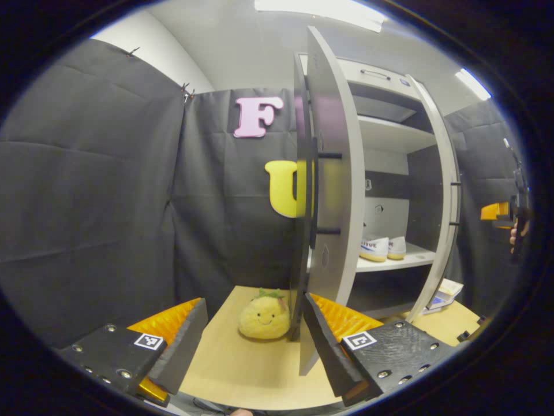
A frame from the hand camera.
1. Estimate depth: point (231, 169).
approx. 99.8 cm
2. Between point (213, 178) and the yellow plush toy seen at (264, 316), which is at greater depth?
point (213, 178)
3. Can you tell how far point (168, 192) is from the camera?
approx. 94.9 cm
